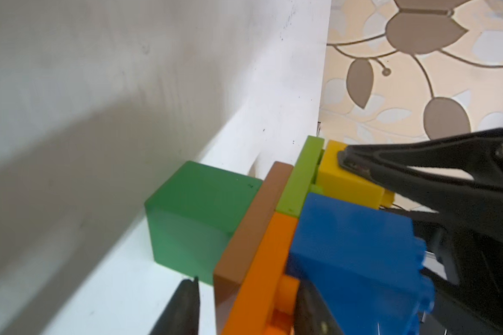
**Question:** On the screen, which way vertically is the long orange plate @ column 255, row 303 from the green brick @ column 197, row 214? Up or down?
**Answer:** down

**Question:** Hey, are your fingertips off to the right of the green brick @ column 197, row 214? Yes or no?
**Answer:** yes

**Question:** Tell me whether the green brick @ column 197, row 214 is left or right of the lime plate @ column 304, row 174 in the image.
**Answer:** left

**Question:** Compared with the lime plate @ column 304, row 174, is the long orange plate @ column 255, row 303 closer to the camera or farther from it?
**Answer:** closer

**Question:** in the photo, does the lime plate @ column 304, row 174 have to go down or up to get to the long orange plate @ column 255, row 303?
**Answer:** down

